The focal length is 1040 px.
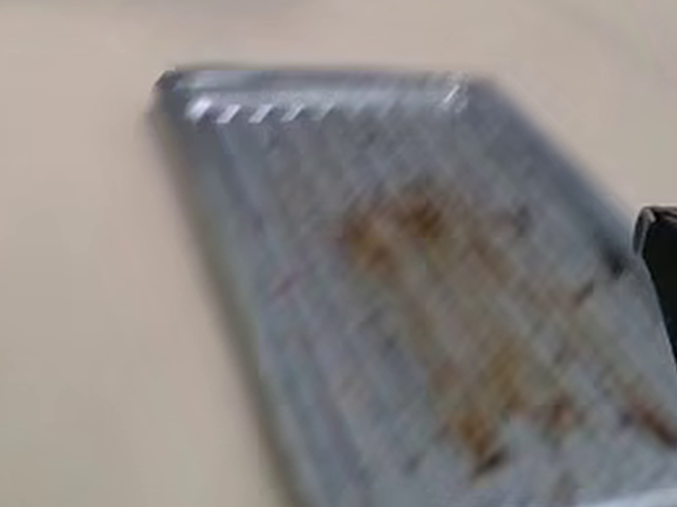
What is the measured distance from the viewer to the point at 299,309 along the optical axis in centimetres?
29.7

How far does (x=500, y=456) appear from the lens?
0.265m

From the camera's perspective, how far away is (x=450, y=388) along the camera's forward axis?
0.282 meters

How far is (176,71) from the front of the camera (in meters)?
0.372

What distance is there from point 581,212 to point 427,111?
0.075m

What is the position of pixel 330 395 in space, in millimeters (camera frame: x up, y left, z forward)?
(-37, 2, 273)

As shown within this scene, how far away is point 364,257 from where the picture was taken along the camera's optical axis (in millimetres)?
321

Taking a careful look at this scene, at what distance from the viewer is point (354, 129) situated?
1.236ft

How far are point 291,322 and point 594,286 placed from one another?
0.097 m

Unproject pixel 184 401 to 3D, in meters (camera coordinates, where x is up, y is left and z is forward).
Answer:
(-0.039, 0.041, 0.272)

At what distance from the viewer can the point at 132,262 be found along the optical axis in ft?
1.022

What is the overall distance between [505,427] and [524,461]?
1.1 cm

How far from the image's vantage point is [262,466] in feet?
0.848

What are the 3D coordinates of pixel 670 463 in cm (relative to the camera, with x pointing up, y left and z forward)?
(-5.3, -8.3, 27.0)

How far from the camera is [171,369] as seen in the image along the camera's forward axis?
28.0 centimetres
